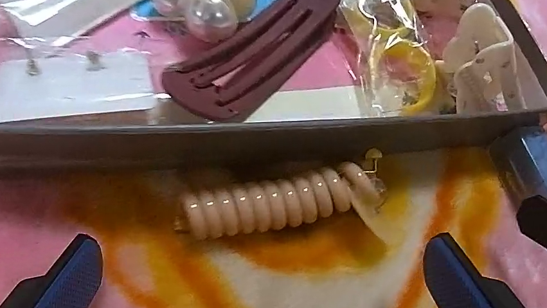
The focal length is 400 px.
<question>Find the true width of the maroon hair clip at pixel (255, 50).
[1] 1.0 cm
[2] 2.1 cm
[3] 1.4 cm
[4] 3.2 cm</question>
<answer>[4] 3.2 cm</answer>
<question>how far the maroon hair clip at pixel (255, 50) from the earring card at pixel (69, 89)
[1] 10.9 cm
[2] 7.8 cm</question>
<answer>[2] 7.8 cm</answer>
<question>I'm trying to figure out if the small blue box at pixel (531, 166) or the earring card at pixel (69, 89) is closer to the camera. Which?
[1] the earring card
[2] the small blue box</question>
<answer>[1] the earring card</answer>
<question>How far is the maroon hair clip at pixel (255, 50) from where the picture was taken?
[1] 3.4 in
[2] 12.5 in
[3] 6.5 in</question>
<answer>[3] 6.5 in</answer>
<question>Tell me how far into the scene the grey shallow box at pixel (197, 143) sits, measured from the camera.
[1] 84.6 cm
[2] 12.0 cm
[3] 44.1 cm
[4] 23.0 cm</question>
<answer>[2] 12.0 cm</answer>
